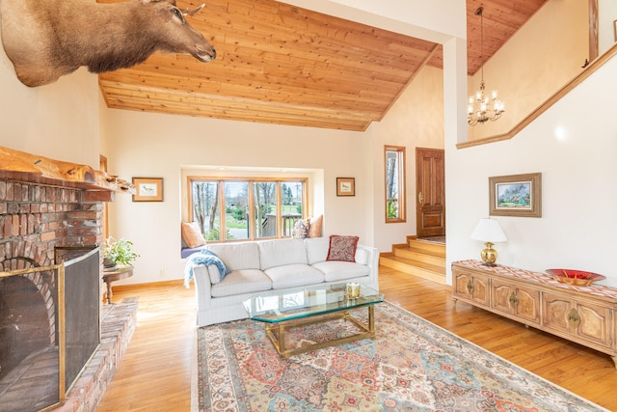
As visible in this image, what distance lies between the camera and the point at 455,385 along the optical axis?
2018mm

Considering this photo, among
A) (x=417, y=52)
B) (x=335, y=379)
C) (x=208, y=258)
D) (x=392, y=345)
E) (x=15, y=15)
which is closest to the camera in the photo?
(x=15, y=15)

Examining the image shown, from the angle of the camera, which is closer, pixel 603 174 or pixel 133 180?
pixel 603 174

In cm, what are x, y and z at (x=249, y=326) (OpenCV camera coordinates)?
(-63, 129, 301)

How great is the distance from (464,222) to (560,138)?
58.1 inches

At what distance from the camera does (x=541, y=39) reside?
5.38 metres

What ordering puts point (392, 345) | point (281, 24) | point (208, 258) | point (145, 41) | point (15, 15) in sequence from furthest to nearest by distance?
point (281, 24) → point (208, 258) → point (392, 345) → point (145, 41) → point (15, 15)

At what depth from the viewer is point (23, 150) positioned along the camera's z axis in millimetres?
1507

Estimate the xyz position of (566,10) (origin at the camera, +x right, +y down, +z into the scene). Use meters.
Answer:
(4.59, -3.48, 5.01)

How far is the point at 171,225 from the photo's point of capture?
185 inches

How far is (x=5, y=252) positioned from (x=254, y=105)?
406cm

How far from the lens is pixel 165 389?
2.06m

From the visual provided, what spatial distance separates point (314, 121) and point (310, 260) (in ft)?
9.55

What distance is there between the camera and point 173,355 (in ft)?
8.26

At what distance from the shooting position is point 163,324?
10.3ft

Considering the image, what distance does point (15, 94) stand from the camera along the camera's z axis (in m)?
1.43

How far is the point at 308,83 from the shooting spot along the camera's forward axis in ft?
15.6

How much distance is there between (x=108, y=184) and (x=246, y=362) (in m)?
1.74

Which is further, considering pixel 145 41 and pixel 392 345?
pixel 392 345

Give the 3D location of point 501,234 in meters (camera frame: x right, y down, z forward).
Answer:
(2.20, 0.33, 3.21)

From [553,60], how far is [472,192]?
3625mm

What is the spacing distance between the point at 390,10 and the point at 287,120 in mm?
2502

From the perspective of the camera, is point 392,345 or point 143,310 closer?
point 392,345
